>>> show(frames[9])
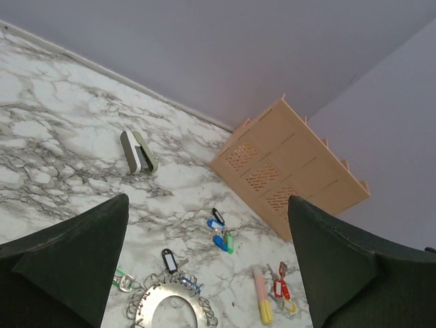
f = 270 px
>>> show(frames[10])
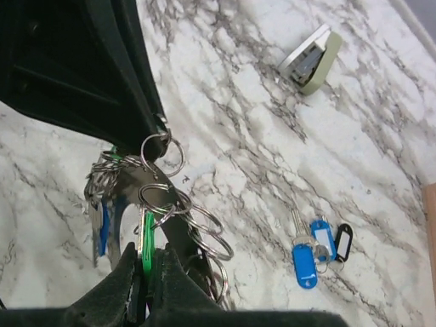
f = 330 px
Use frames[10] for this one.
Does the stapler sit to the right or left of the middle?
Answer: right
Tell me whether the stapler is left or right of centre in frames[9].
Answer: left
